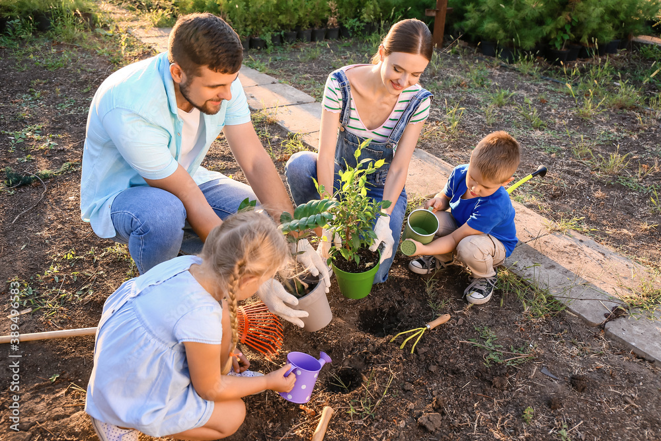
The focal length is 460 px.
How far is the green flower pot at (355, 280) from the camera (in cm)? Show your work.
Edges: (332, 267), (379, 267)
Real size ~ 20.5 cm
Size in pixels = 379 - 332 = 47 px
Distance = focal length * real size / size in pixels = 460 * 20.5 / 47 = 200.6 cm
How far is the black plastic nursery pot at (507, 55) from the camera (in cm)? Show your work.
Edges: (498, 54), (517, 54)
Real size ~ 22.4 cm
Size in pixels = 517 - 498 = 19 px
Distance = focal length * real size / size in pixels = 460 * 22.4 / 19 = 542.3 cm
